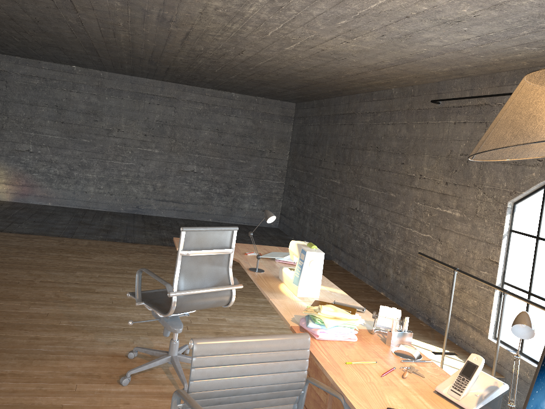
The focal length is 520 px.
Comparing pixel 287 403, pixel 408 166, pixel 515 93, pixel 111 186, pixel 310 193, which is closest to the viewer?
pixel 515 93

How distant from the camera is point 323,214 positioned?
330 inches

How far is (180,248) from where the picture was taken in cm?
311

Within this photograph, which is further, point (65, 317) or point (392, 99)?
point (392, 99)

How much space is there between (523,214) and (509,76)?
24851 mm

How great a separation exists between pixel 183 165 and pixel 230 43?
5318 mm

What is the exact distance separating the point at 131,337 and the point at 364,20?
9.42 feet

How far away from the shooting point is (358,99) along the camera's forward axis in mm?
7482

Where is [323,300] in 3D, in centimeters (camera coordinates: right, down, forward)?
(29, 54, 301)

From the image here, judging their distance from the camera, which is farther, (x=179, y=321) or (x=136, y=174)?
(x=136, y=174)

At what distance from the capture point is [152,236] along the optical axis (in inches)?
320

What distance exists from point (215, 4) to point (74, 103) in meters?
6.65

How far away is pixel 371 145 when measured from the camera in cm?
693

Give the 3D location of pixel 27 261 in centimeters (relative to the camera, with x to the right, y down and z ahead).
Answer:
(-259, 60, 552)

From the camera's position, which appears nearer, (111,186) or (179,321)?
(179,321)

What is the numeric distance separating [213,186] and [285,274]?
23.6 feet

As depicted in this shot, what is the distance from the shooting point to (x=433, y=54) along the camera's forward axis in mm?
4220

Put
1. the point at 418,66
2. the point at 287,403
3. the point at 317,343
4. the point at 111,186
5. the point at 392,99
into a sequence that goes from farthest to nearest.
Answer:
the point at 111,186 → the point at 392,99 → the point at 418,66 → the point at 317,343 → the point at 287,403

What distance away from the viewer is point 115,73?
31.1 ft

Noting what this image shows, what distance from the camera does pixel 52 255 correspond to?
5.89m

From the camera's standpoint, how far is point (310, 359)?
286cm

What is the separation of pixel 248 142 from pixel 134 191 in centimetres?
242

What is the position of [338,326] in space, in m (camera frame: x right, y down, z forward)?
(0.30, 0.55, 2.40)
